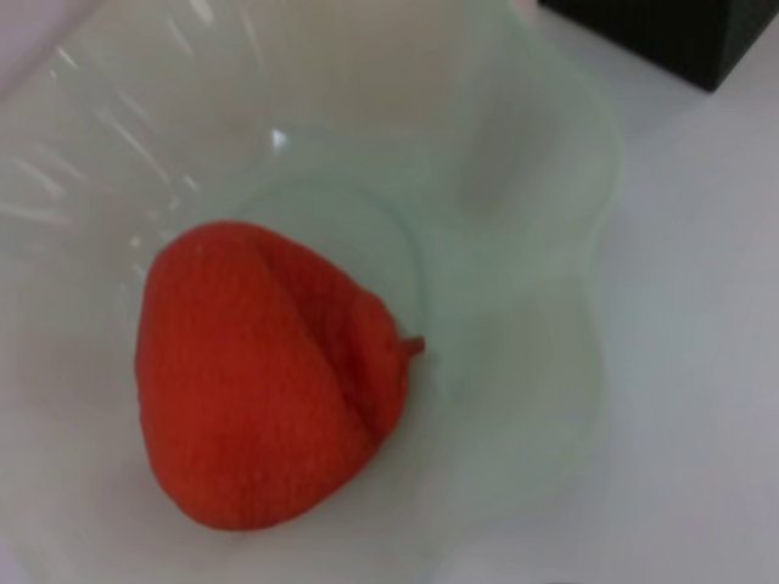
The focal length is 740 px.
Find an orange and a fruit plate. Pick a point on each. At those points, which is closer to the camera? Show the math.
Orange: at (262, 370), depth ≈ 18.9 cm
Fruit plate: at (537, 231), depth ≈ 21.1 cm
Compare the depths: 18.9 < 21.1
Closer: orange
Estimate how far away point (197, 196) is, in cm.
28.1
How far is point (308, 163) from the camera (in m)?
0.28
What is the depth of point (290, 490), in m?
0.20
